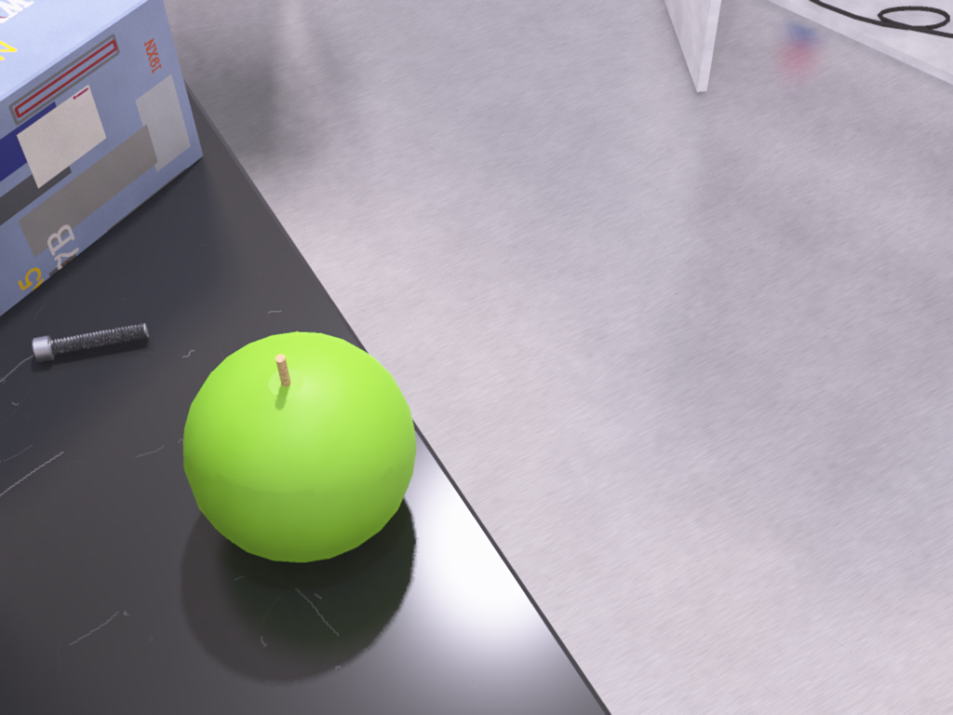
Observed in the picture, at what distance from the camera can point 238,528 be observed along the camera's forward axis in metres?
0.320

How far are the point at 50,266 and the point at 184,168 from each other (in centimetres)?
6.2

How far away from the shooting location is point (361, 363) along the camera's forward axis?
33.0 cm

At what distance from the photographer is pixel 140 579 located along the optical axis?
13.75 inches

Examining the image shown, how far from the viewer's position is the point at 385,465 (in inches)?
12.67

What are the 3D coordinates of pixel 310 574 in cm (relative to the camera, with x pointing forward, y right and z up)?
(34.9, -4.6, -6.1)

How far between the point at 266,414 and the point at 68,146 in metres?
0.141

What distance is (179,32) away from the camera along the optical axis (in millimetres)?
1860

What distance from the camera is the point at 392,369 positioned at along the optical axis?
1460 mm

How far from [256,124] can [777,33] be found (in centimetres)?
76.6

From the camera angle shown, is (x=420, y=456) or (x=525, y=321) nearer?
(x=420, y=456)

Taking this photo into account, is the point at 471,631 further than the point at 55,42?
No

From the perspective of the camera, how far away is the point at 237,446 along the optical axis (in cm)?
31.3

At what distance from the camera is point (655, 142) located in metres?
1.690

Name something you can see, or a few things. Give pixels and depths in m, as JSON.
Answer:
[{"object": "bolt", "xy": [87, 341], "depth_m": 0.396}]

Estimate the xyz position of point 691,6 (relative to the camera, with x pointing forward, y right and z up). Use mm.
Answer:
(1730, 297, 485)

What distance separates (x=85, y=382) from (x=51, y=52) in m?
0.101

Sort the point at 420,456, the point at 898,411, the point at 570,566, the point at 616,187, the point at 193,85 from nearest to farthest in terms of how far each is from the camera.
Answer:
the point at 420,456 < the point at 570,566 < the point at 898,411 < the point at 616,187 < the point at 193,85
